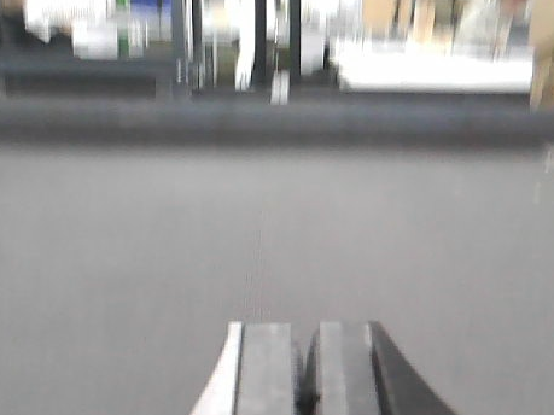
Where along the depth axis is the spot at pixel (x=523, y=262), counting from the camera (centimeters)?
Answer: 56.5 cm
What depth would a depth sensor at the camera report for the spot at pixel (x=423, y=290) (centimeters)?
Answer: 51.8 cm
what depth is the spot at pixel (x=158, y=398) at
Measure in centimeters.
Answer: 39.2 cm
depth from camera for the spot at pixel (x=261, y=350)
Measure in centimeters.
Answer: 10.4 cm
